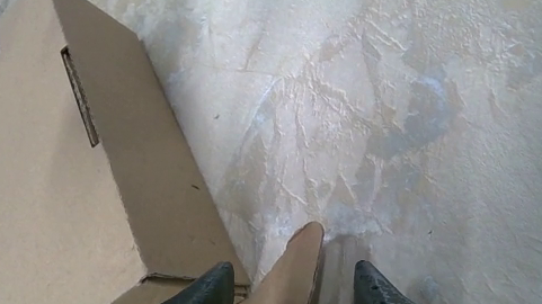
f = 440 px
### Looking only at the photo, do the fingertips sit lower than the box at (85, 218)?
Yes.

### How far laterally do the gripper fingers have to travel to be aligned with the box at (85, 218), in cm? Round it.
From here, 8 cm to the left.

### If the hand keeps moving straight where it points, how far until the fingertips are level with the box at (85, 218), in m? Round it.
Roughly 0.02 m ahead of the tips.

